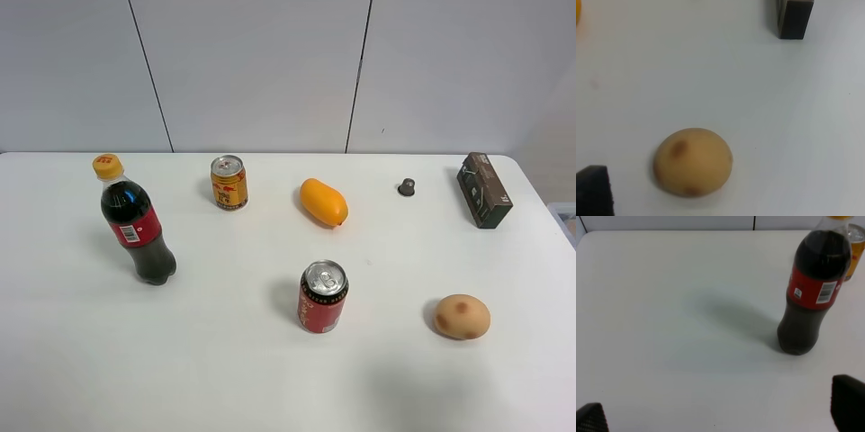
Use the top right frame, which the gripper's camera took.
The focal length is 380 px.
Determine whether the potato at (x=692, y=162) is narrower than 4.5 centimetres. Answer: No
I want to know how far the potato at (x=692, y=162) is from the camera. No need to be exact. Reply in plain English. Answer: Seen from the camera, the potato at (x=692, y=162) lies at a depth of 34 centimetres.
